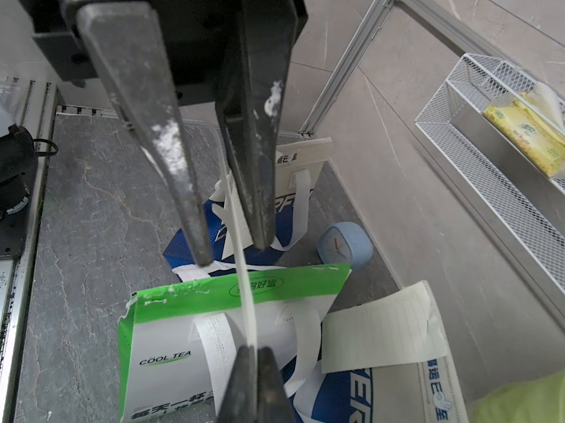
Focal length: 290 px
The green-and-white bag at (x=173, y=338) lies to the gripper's left.
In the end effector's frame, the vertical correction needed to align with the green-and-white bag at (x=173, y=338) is 116 millimetres down.
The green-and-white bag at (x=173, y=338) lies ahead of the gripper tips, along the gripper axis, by 100 millimetres.
